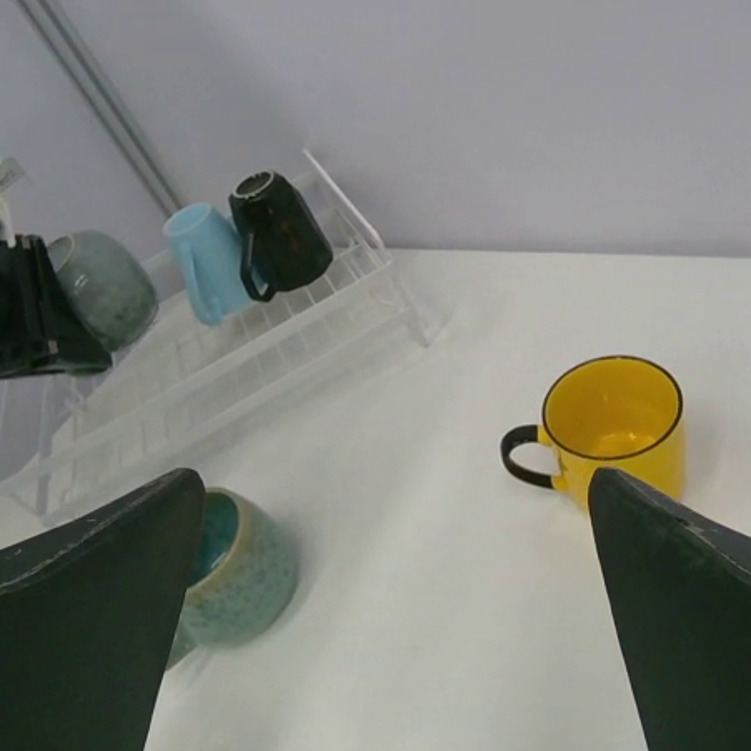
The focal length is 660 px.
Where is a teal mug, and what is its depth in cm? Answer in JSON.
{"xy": [232, 566], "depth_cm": 44.5}
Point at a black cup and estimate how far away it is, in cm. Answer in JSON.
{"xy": [278, 228], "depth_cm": 67.5}
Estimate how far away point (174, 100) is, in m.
0.79
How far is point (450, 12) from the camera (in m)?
0.55
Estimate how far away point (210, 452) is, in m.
0.66
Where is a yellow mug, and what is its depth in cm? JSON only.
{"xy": [615, 423], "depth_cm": 48.0}
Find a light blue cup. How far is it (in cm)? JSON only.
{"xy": [207, 258], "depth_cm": 68.7}
